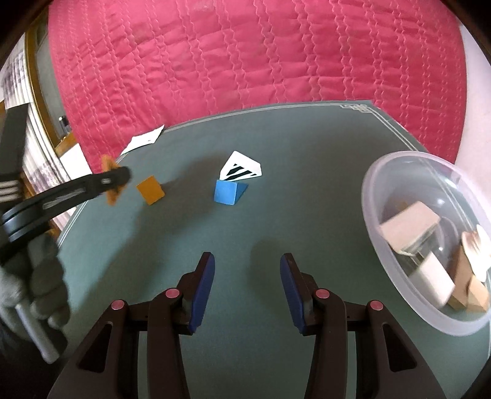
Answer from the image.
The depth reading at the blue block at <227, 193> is 22.1cm.
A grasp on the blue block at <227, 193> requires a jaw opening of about 3.3cm.
